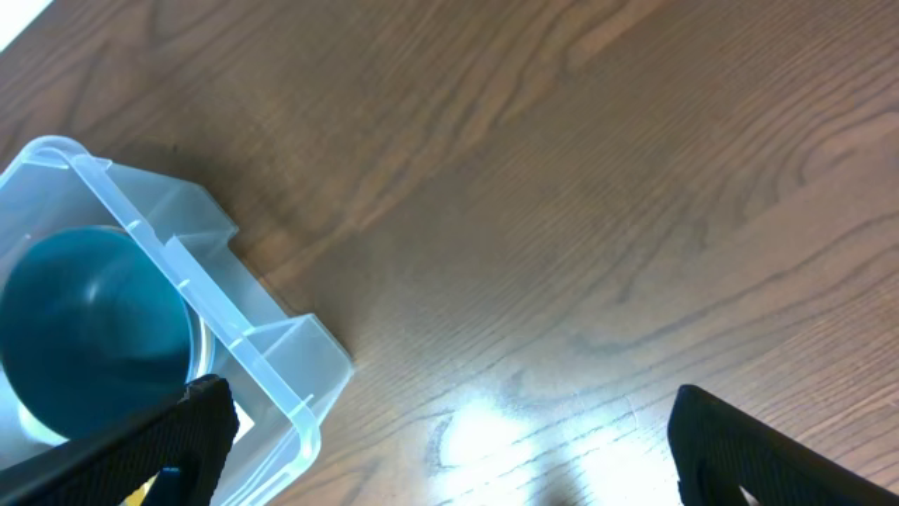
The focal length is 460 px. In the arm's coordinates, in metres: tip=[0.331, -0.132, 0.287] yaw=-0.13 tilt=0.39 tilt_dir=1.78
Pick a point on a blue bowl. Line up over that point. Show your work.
Blue bowl: pixel (94, 318)
Going straight down, the gripper lands at: (494, 272)
Error right in the picture ≈ -0.354 m
Error up in the picture ≈ -0.046 m
Picture right, in the arm's axes = (cos(yaw), sin(yaw)) = (cos(-0.13), sin(-0.13)) = (0.992, -0.130)
Picture up, in the arm's axes = (-sin(yaw), cos(yaw)) = (0.130, 0.992)
Move = error right · picture right + error up · picture up = -0.354 · (0.992, -0.130) + (-0.046) · (0.130, 0.992) = (-0.357, 0.000) m
Goal = tip + move = (0.331, -0.132) + (-0.357, 0.000) = (-0.026, -0.132) m
Distance to move = √((-0.357)² + 0.000²) = 0.357 m
Lined up already (within 0.02 m)? 0.357 ≥ 0.02, so no
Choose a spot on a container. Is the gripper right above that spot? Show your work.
Container: pixel (66, 189)
Going straight down, the gripper lands at: (494, 272)
Error right in the picture ≈ -0.305 m
Error up in the picture ≈ 0.063 m
Picture right, in the arm's axes = (cos(yaw), sin(yaw)) = (cos(-0.13), sin(-0.13)) = (0.992, -0.130)
Picture up, in the arm's axes = (-sin(yaw), cos(yaw)) = (0.130, 0.992)
Move = error right · picture right + error up · picture up = -0.305 · (0.992, -0.130) + 0.063 · (0.130, 0.992) = (-0.294, 0.102) m
Goal = tip + move = (0.331, -0.132) + (-0.294, 0.102) = (0.037, -0.030) m
Distance to move = √((-0.294)² + 0.102²) = 0.311 m
Lined up (within 0.02 m)? 0.311 ≥ 0.02, so no
